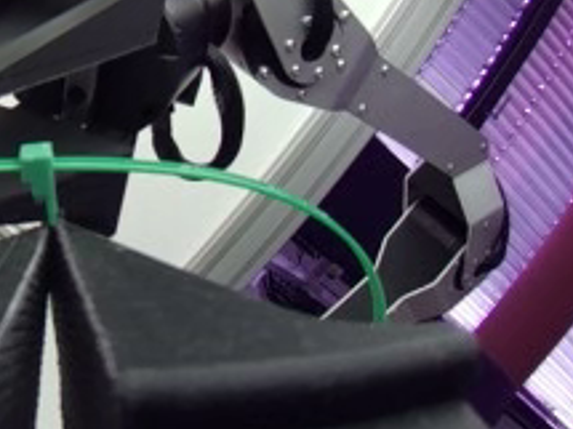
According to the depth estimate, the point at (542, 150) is 281.2 cm from the camera.
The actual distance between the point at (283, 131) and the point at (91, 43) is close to 68.6 cm.
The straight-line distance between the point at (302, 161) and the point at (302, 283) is 122.7 cm.
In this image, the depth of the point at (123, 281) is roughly 7.3 cm.
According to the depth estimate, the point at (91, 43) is 13.7 cm from the camera.
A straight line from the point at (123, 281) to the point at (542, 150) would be 304.5 cm long.
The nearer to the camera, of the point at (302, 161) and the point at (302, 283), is the point at (302, 161).
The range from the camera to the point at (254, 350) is 5.2 cm.
